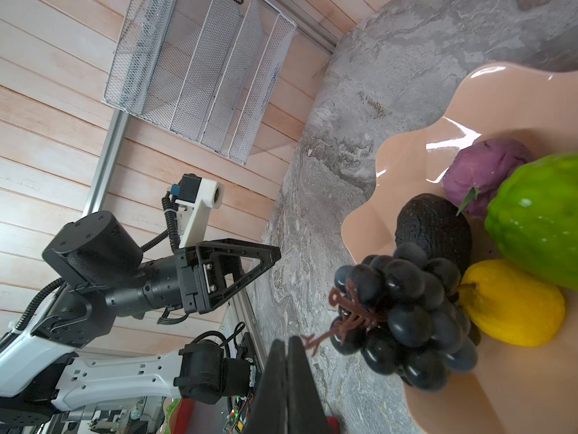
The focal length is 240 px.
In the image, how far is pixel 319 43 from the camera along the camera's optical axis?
684 millimetres

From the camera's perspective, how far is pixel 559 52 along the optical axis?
0.21m

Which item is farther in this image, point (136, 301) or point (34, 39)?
point (34, 39)

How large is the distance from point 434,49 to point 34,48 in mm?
779

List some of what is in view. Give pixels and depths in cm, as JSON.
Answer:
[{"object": "stem", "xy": [350, 319], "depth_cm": 12.1}, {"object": "yellow fruit", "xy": [512, 304], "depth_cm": 15.7}]

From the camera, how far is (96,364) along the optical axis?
1.363 ft

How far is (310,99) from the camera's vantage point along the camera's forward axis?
735 mm

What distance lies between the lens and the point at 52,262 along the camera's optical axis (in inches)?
9.44

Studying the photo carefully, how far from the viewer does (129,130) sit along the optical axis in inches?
23.44

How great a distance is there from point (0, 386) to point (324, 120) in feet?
2.28

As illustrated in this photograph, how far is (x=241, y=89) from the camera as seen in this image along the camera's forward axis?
55.5 centimetres

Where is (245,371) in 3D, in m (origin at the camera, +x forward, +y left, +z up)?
(0.477, 0.086, -0.283)

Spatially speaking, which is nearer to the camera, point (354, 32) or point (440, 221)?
point (440, 221)

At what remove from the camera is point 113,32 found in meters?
0.54

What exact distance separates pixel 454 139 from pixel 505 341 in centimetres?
16.0

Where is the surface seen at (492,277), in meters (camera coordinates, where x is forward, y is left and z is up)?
(0.166, -0.136, -0.037)

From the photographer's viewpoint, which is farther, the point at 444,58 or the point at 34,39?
the point at 34,39
